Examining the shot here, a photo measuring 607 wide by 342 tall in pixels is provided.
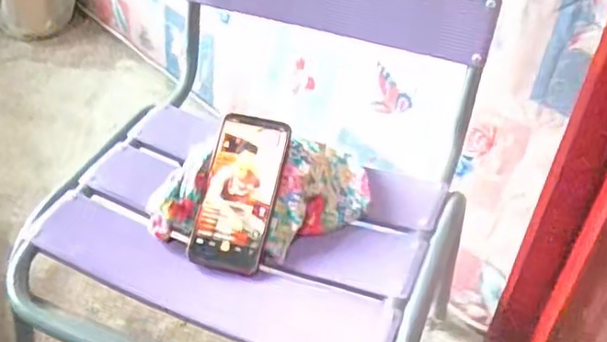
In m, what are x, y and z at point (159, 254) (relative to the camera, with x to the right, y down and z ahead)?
(-0.150, 0.087, 0.644)

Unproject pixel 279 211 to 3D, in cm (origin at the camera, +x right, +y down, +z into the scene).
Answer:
(-2.5, 4.3, 64.6)

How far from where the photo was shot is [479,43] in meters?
0.692

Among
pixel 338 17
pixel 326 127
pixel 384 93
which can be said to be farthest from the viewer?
pixel 326 127

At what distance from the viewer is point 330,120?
3.835ft

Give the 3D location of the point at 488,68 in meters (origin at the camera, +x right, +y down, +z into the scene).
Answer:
(0.256, -0.142, 0.853)

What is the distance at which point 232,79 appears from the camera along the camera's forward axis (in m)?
1.456

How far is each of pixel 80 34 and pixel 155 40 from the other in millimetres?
356

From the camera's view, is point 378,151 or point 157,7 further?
point 157,7

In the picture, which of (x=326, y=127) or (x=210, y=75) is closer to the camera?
(x=326, y=127)

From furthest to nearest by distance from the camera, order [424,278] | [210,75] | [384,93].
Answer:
[210,75] → [384,93] → [424,278]

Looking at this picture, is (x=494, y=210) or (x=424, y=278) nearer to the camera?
(x=424, y=278)

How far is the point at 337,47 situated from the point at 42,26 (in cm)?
111.8

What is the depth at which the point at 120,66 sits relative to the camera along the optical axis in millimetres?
1665

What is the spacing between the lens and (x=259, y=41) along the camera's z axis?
1.270 meters

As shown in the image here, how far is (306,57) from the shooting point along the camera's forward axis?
3.803ft

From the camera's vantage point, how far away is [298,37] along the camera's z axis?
1.156 m

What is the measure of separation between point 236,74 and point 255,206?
0.844 m

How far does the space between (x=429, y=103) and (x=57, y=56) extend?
1225 mm

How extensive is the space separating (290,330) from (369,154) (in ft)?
1.931

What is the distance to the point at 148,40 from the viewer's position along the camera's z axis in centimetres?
165.5

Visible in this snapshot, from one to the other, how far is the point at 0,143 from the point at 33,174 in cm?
15.4

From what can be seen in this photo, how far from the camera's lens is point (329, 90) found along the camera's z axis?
3.762 feet
